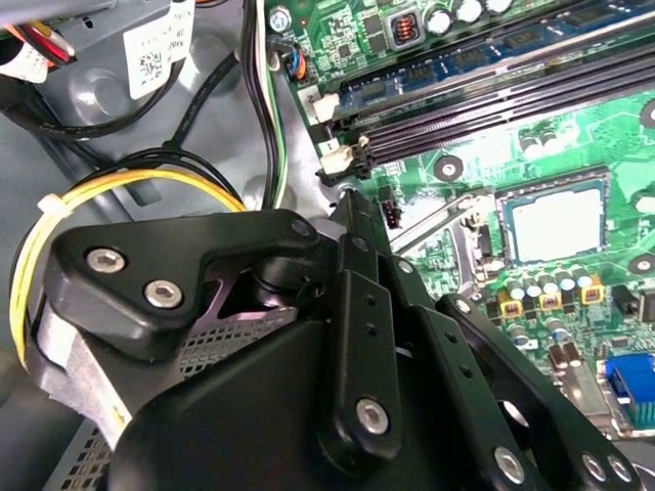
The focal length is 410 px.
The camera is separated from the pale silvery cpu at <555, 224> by 169 millimetres.
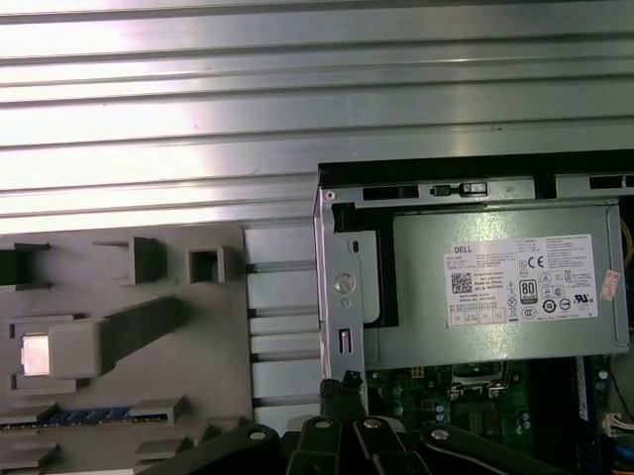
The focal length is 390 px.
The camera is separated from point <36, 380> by 330 millimetres.
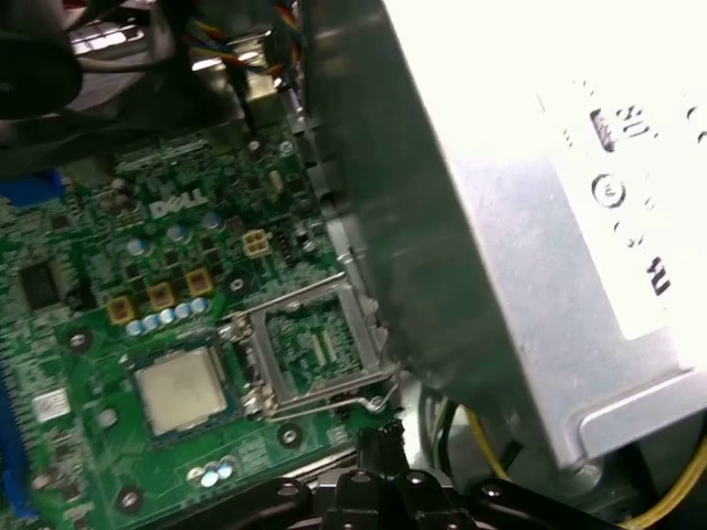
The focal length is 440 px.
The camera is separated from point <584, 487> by 224 millimetres.
